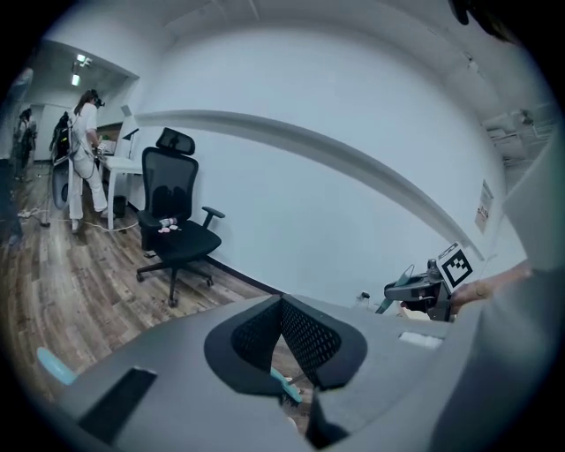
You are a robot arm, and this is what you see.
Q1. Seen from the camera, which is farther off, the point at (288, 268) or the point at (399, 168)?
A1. the point at (288, 268)

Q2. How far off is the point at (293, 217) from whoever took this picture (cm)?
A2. approximately 112.7 cm

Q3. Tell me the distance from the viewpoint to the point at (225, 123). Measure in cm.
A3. approximately 103.0 cm

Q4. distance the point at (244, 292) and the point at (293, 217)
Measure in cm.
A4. approximately 85.8 cm

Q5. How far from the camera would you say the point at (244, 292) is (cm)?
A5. approximately 121.0 cm

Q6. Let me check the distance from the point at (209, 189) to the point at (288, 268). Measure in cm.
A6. approximately 108.8 cm

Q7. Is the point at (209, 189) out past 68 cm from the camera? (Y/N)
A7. Y

